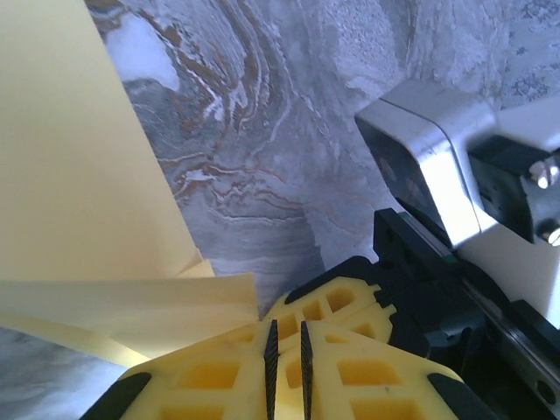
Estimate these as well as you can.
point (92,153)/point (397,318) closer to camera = point (92,153)
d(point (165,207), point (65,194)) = 0.03 m
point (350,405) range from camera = 0.05 m
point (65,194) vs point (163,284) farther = point (163,284)
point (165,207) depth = 0.10 m
